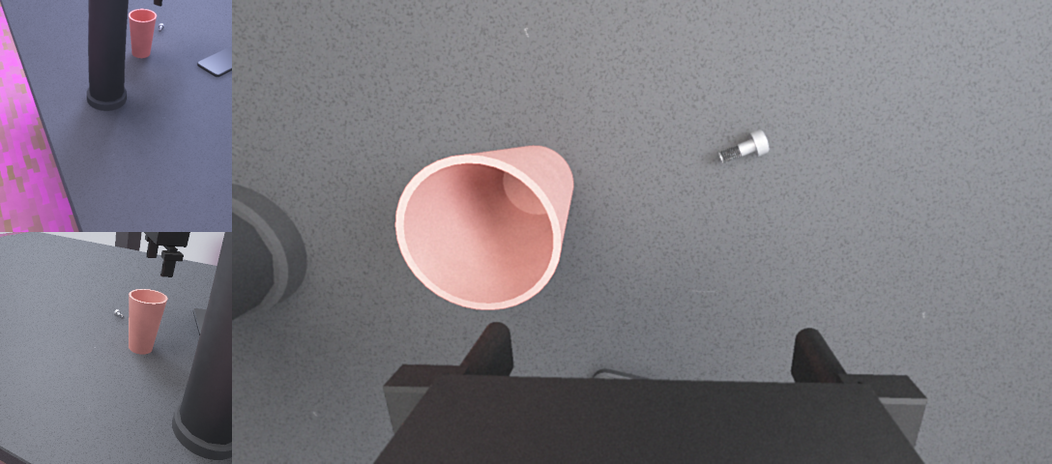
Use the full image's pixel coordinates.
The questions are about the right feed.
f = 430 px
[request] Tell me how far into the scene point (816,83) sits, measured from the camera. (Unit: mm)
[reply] 261 mm.
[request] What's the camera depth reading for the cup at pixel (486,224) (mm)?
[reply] Approximately 241 mm.
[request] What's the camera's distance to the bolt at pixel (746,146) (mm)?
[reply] The camera is 262 mm from the bolt at pixel (746,146).
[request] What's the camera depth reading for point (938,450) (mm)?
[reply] It's 354 mm away.
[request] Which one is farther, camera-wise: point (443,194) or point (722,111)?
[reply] point (722,111)
